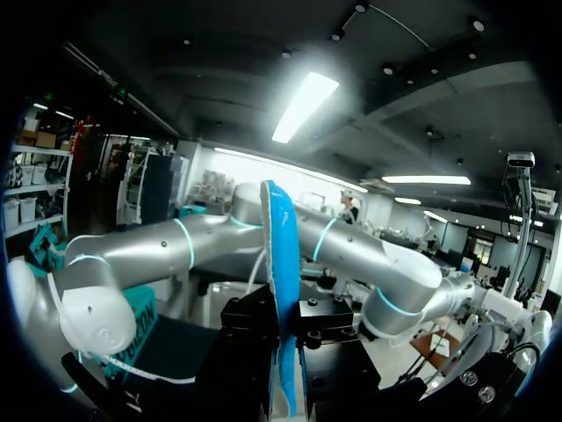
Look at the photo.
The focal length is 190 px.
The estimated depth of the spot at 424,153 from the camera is 257 centimetres.
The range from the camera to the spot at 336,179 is 517 centimetres.
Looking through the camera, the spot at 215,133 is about 452 centimetres away.
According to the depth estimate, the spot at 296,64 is 180 centimetres from the camera.
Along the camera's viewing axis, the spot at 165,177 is 159 centimetres out.
